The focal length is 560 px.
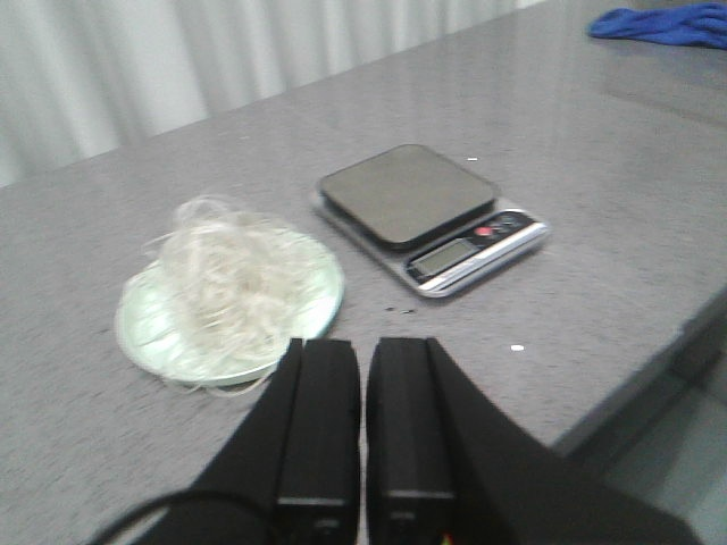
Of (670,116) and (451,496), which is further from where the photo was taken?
(670,116)

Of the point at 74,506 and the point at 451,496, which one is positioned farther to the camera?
the point at 74,506

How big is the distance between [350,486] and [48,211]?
0.665 m

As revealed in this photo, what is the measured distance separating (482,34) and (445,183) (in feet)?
1.865

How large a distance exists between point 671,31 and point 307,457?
1.043 meters

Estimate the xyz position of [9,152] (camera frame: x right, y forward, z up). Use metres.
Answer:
(-0.432, 0.684, 0.115)

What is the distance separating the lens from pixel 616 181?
23.29 inches

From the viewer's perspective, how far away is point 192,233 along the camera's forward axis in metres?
0.414

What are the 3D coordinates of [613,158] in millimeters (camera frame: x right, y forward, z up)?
(279, 627, 100)

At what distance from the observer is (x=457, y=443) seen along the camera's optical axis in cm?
8.1

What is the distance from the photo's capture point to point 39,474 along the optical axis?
36.9 cm

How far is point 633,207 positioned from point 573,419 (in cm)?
26.8

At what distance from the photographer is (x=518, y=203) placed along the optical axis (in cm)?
57.1

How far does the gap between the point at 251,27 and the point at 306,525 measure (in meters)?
0.808

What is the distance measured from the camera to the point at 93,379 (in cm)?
43.0

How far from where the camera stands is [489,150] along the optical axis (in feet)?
2.186

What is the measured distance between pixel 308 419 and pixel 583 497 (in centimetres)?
4.1

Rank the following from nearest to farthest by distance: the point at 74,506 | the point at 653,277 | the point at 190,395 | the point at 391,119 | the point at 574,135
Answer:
the point at 74,506 < the point at 190,395 < the point at 653,277 < the point at 574,135 < the point at 391,119

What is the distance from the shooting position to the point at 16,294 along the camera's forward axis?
51.9 cm

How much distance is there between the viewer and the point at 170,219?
60.0 cm

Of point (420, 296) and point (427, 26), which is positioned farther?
point (427, 26)

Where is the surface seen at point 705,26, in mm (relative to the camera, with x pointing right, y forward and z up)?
(532, 874, 344)

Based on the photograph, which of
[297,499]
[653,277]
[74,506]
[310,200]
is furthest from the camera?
[310,200]
